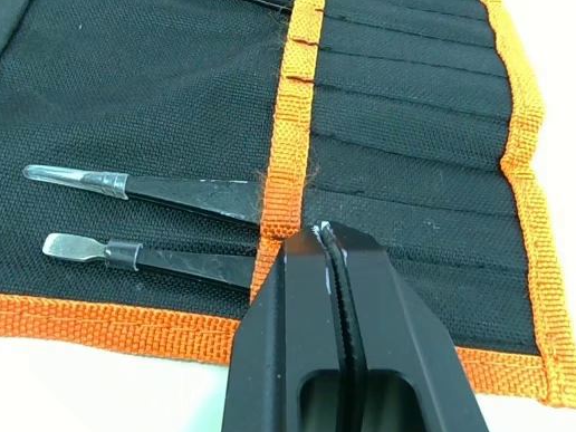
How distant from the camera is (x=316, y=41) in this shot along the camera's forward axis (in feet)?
0.441

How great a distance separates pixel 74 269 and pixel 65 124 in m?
0.042

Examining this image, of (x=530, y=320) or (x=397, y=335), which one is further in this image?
(x=530, y=320)

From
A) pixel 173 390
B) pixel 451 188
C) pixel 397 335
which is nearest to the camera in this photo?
pixel 397 335

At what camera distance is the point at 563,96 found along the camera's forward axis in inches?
5.11

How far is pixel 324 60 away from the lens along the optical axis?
0.130m

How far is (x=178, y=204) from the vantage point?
103 mm

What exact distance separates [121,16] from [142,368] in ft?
0.342

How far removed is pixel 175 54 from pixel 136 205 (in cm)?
5.3

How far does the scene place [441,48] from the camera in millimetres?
136

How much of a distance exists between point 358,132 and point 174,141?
4.9cm

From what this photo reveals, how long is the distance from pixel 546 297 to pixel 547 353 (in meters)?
0.013

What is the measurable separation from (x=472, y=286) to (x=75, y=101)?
0.115 meters

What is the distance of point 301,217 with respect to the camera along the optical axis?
0.345 feet

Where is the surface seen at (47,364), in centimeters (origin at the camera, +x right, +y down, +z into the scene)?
(-4.9, 3.1, 8.9)

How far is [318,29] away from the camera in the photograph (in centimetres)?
13.7

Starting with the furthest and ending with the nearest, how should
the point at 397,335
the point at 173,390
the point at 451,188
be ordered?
1. the point at 451,188
2. the point at 173,390
3. the point at 397,335

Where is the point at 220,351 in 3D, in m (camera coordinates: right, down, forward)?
(-0.014, 0.028, 0.091)

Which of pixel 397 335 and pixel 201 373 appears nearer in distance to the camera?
pixel 397 335

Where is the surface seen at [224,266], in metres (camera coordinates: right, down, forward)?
(-0.014, 0.011, 0.099)

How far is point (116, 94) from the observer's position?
0.122m

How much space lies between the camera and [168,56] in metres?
0.128
